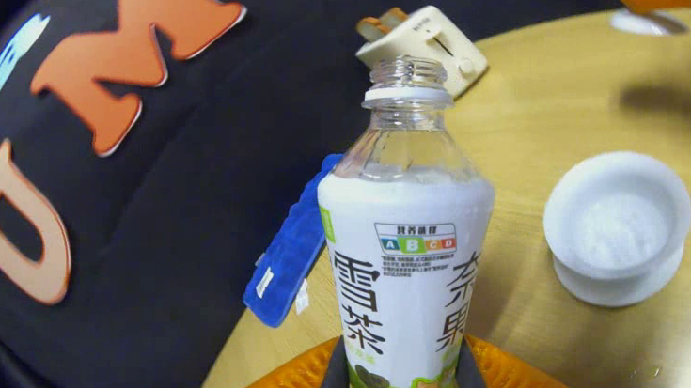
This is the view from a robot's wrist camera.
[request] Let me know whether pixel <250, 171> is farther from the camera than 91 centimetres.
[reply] no
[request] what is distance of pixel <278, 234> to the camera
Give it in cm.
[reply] 47.0 centimetres
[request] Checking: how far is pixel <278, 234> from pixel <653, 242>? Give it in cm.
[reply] 46.4 centimetres
